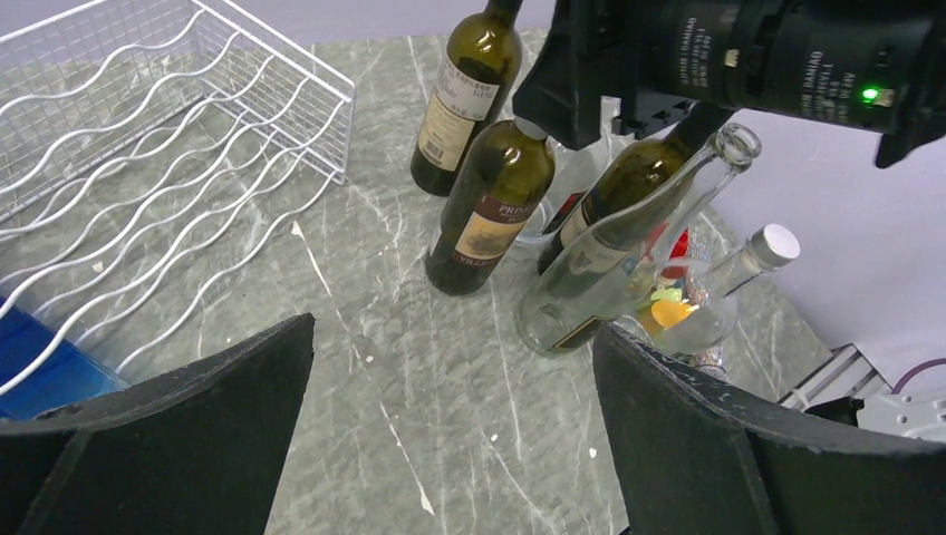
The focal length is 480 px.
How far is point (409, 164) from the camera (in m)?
0.609
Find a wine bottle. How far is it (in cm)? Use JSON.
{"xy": [560, 314], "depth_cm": 46.3}
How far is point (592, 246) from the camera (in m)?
0.418
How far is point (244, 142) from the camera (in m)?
0.548
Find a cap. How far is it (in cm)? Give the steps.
Position in the image: (773, 247)
Edges: (755, 260), (792, 233)
Apparent size = sqrt((792 - 755)^2 + (260 - 233)^2) = 46 px
Physical size: about 3.7 cm
Depth = focal length * physical size / apparent size = 480 * 3.7 / 46 = 38.6 cm
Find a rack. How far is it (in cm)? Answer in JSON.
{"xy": [175, 100], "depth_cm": 54.7}
